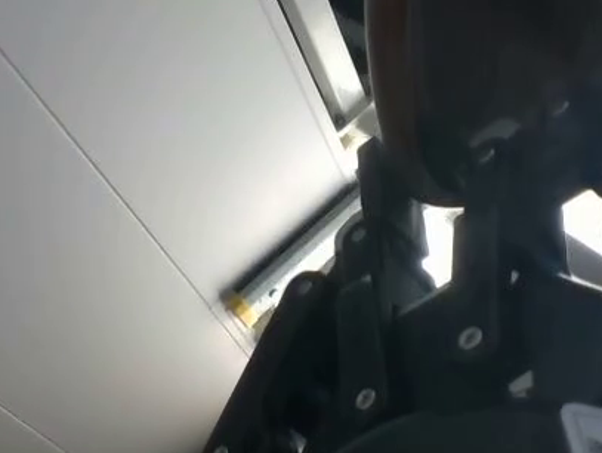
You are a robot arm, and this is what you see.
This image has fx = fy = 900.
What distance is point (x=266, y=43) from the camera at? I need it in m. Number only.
1.71

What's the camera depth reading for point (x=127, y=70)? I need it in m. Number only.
1.57

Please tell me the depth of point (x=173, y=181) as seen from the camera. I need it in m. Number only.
1.78

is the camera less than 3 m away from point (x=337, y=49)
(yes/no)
yes

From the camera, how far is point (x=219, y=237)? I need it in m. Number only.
1.95

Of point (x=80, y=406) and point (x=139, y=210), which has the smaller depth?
point (x=139, y=210)

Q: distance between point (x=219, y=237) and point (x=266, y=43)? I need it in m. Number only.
0.45

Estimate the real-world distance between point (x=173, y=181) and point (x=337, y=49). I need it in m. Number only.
0.42

